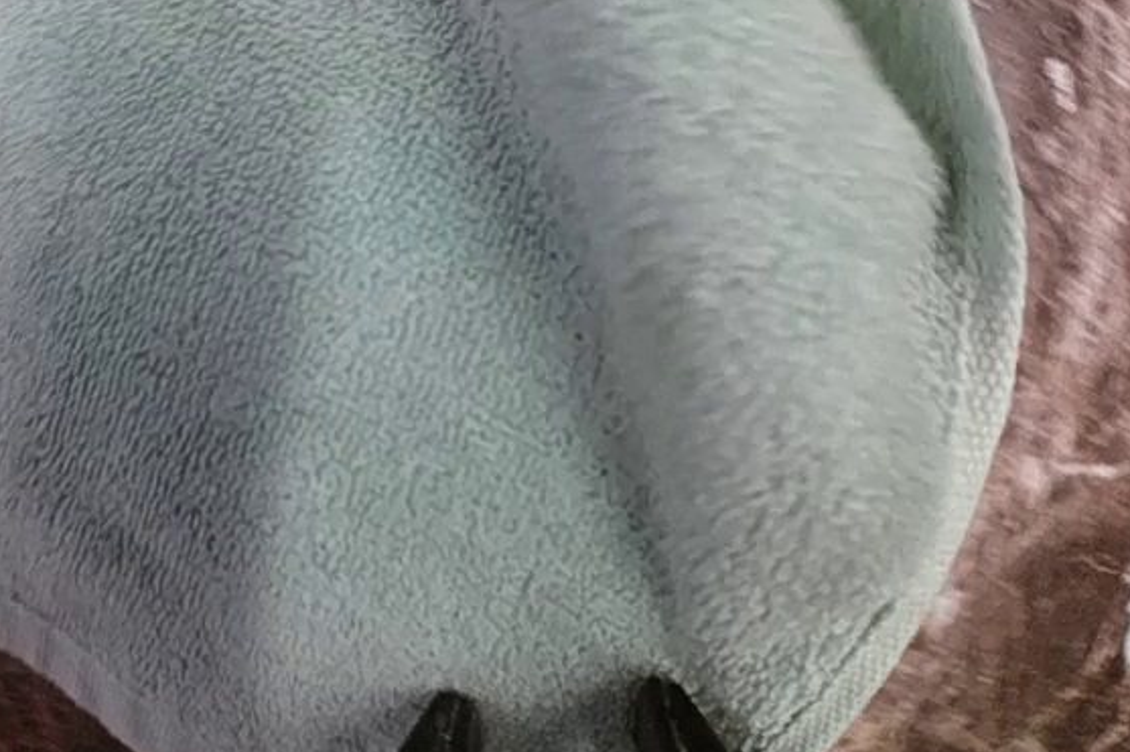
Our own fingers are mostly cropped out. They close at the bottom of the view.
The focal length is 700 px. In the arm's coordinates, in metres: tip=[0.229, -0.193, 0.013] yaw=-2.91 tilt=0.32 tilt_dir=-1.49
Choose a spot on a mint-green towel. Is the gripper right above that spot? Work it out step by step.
Mint-green towel: pixel (469, 274)
Where the gripper would land: (561, 717)
Error right in the picture ≈ -0.010 m
Error up in the picture ≈ 0.064 m
Picture right, in the arm's axes = (cos(yaw), sin(yaw)) = (cos(-2.91), sin(-2.91)) = (-0.973, -0.230)
Picture up, in the arm's axes = (-sin(yaw), cos(yaw)) = (0.230, -0.973)
Move = error right × picture right + error up × picture up = -0.010 × (-0.973, -0.230) + 0.064 × (0.230, -0.973) = (0.024, -0.060) m
New position = tip + move = (0.229, -0.193) + (0.024, -0.060) = (0.253, -0.253) m
Distance to move = √(0.024² + (-0.060)²) = 0.065 m
Lined up (within 0.02 m)? 0.065 ≥ 0.02, so no
